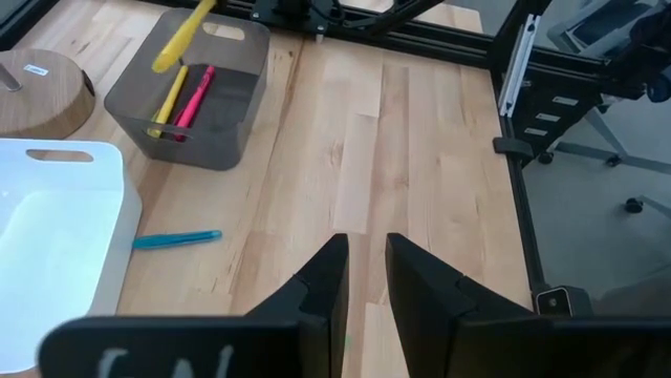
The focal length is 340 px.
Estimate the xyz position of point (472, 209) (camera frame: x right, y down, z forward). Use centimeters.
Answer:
(17.7, 2.3, 44.8)

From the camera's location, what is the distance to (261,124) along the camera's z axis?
468mm

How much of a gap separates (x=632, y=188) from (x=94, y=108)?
85.38 inches

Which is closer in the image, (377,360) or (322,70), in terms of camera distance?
(377,360)

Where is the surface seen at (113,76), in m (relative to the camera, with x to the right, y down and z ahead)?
(-0.317, -0.164, 0.475)

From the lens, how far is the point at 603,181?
1667 mm

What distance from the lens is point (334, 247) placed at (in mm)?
94

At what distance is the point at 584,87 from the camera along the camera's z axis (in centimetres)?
61.6

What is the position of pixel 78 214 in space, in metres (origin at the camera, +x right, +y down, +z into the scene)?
(-0.281, 0.024, 0.363)

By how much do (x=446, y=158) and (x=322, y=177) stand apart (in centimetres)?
18.5

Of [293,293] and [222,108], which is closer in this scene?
[293,293]

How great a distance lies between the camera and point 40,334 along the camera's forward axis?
0.996 feet

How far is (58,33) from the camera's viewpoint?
19.74 inches

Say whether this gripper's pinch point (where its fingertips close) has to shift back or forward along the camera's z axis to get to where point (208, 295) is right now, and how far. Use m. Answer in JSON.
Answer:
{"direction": "forward", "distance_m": 0.236}

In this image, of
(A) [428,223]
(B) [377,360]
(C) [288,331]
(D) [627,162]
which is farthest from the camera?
(D) [627,162]

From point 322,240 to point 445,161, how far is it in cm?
21.7

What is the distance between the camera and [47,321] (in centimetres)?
30.9

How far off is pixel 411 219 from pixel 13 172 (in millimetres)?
430

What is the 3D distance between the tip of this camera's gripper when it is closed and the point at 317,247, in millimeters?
285

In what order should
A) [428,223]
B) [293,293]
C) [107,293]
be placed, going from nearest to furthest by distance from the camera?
[293,293] < [107,293] < [428,223]

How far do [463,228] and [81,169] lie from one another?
43.9 centimetres

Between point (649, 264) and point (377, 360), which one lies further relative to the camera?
point (649, 264)

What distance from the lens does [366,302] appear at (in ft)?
1.20

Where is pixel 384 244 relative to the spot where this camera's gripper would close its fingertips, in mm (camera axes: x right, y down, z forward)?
(45, 42, 294)

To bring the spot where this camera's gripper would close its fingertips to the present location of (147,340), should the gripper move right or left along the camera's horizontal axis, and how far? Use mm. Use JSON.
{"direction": "left", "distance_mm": 30}

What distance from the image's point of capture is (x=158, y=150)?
39.6 cm

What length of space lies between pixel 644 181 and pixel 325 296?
2.27m
